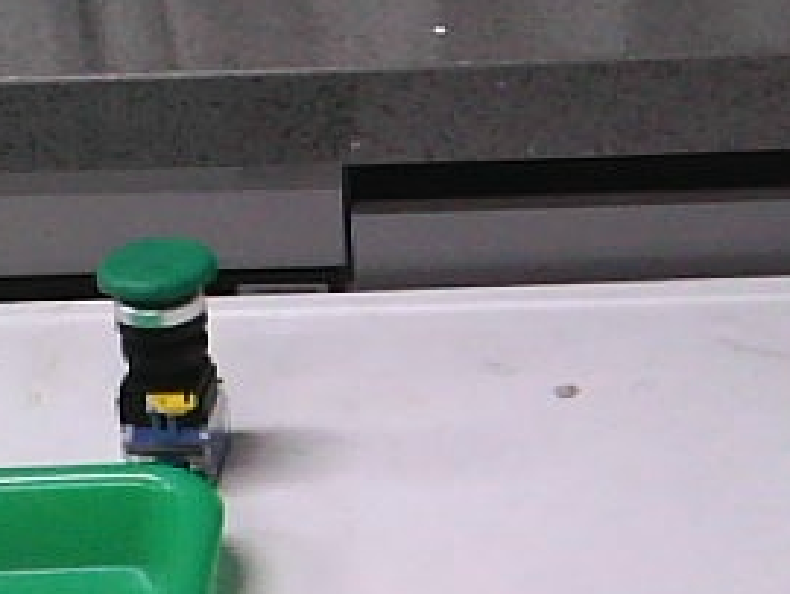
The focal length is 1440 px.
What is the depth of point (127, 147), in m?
0.58
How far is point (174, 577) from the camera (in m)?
0.41
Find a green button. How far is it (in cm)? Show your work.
Position in the image: (156, 270)
Opposite edges: (100, 272), (215, 272)
Span in pixels = 215 − 100 = 115 px
Physical span ≈ 3.6 cm
Depth = focal length × physical span / span in pixels = 1440 × 3.6 / 115 = 45.1 cm
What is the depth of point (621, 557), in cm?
43.4
